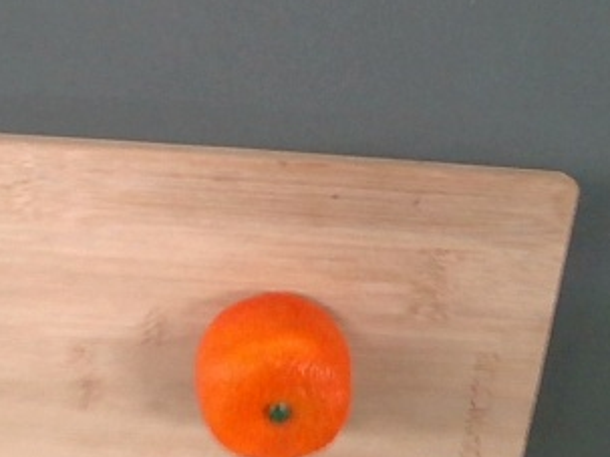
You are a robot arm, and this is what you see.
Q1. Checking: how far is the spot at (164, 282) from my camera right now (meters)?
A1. I'd estimate 0.349 m.

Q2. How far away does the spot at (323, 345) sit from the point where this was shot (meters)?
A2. The camera is 0.322 m from the spot at (323, 345).

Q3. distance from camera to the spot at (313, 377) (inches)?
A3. It's about 12.3 in away.

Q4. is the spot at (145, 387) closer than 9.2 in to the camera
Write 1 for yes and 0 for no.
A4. 0

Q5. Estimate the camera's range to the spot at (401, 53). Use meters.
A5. 0.333 m, roughly.

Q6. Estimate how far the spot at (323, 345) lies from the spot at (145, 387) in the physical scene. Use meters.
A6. Just about 0.098 m.

